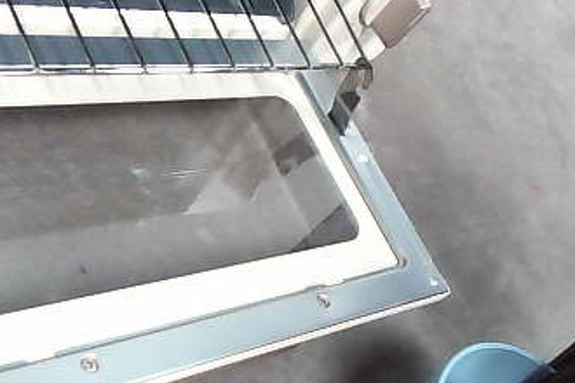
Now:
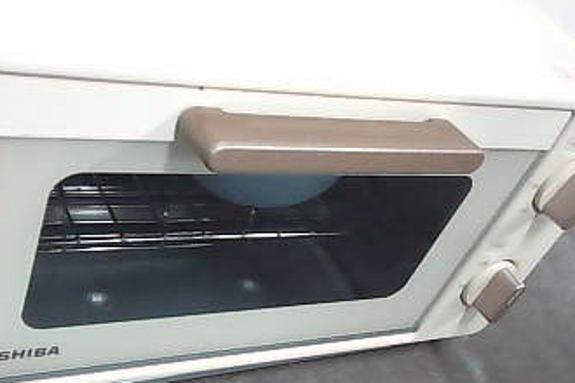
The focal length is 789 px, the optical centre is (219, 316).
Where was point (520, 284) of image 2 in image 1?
[425, 4]
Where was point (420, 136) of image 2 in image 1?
out of view
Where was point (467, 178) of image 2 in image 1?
out of view
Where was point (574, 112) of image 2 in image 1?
out of view
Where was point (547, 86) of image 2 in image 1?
out of view
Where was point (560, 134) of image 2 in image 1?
out of view
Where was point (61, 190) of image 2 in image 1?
out of view
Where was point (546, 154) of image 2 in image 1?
out of view
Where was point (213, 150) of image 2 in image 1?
out of view
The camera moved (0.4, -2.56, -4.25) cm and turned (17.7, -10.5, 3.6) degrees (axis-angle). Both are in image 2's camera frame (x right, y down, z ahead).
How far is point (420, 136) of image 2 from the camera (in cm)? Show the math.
In image 1: out of view, so can't triangulate
Estimated depth ≈ 33.3 cm
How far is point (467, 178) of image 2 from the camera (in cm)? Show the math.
In image 1: out of view, so can't triangulate
Estimated depth ≈ 40.3 cm
